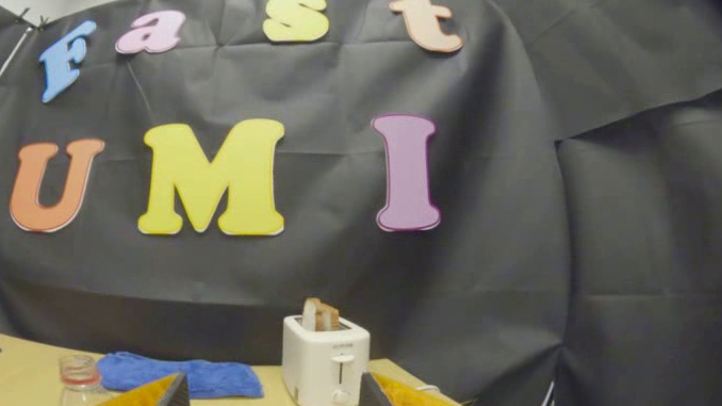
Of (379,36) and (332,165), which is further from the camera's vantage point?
(379,36)

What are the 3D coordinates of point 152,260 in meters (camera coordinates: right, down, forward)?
(-0.485, 0.150, 0.682)

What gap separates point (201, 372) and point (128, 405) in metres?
0.645

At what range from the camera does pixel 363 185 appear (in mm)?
789

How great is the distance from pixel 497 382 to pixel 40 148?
152.3cm

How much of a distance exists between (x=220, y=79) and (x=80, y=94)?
516 mm

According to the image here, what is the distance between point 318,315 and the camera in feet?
1.965

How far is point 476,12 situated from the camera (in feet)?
3.213

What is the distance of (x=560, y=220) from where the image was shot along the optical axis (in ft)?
2.492

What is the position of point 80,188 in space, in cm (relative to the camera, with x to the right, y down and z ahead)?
(-75.0, -6.6, 69.7)

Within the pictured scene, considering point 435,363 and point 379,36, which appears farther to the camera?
point 379,36

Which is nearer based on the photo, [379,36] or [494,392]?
[494,392]

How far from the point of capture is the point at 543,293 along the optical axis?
72.9cm

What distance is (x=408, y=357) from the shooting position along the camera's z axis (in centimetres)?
75.0

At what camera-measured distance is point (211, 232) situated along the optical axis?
0.729m

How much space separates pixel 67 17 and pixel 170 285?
1.514 m

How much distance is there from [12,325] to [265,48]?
125.3cm

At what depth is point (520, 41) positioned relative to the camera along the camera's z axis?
92.4 centimetres

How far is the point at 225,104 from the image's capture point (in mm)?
829

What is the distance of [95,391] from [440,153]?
83.6 centimetres

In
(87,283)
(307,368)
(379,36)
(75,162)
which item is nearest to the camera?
(307,368)

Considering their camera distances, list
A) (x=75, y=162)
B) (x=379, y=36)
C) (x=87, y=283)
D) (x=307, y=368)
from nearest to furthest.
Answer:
(x=307, y=368) < (x=87, y=283) < (x=75, y=162) < (x=379, y=36)

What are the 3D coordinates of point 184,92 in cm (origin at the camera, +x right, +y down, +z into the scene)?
(-47.2, -36.7, 81.9)
